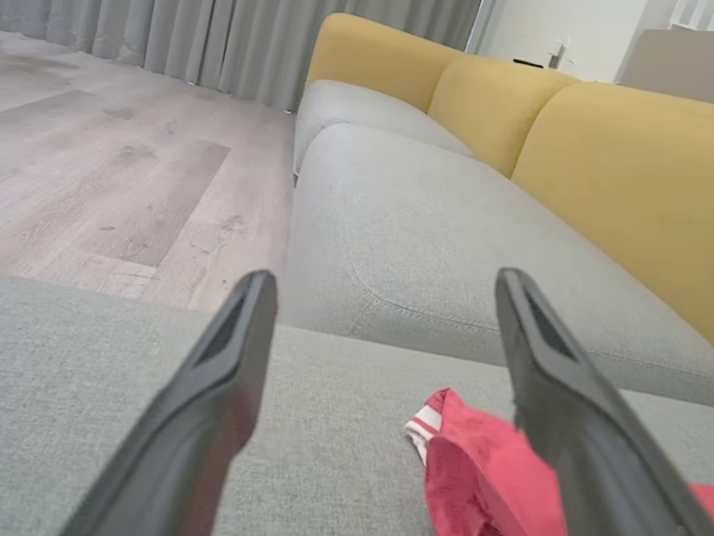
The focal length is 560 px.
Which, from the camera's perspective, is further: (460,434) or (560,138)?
(560,138)

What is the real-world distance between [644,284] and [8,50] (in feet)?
10.011

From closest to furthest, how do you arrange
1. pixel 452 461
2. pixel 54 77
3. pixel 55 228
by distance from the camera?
pixel 452 461 < pixel 55 228 < pixel 54 77

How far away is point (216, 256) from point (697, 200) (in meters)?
1.007

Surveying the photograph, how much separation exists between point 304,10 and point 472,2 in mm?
1051

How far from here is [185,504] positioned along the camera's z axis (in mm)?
65

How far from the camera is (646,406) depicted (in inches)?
18.07

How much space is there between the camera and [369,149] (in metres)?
1.220

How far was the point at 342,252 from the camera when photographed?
0.704 meters

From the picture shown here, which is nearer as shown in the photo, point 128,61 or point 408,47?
point 408,47

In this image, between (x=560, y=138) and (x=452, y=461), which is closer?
(x=452, y=461)

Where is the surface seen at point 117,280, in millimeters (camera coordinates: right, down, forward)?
(-466, 23, 1103)

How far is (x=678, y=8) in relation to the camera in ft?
5.408

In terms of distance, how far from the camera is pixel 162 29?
329.9 centimetres

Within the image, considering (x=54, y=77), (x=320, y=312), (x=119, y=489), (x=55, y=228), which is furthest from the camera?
(x=54, y=77)

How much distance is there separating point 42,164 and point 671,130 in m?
1.550

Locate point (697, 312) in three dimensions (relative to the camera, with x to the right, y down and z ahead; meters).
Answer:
(0.530, 0.070, 0.843)

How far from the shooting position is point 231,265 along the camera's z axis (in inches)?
51.75

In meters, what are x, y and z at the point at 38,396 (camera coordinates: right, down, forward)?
(-0.152, 0.061, 0.272)

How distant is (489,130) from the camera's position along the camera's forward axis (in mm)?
1860

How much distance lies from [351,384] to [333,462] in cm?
8.0

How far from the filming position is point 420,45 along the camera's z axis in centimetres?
268.5

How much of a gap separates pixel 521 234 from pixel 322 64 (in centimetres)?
214.0
